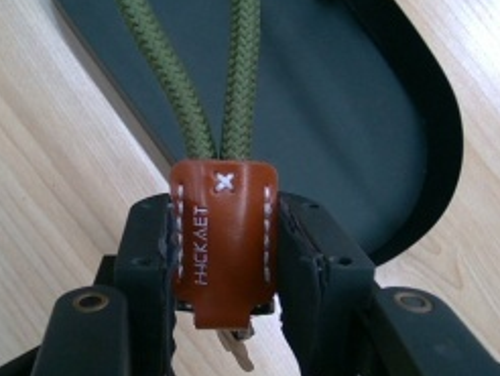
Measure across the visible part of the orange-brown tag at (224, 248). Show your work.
Physical span ≈ 3.7 cm
Edge pixels: (224, 161), (224, 328)
Apparent span = 328 - 161 = 167 px
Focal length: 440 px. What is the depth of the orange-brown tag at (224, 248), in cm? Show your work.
Distance from the camera = focal length · physical span / apparent span = 440 · 3.7 / 167 = 9.7 cm
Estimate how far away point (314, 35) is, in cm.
27.2
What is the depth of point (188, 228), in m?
0.096
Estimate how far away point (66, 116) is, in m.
0.256
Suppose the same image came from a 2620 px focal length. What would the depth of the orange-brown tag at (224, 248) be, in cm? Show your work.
Distance from the camera = focal length · physical span / apparent span = 2620 · 3.7 / 167 = 58.0 cm
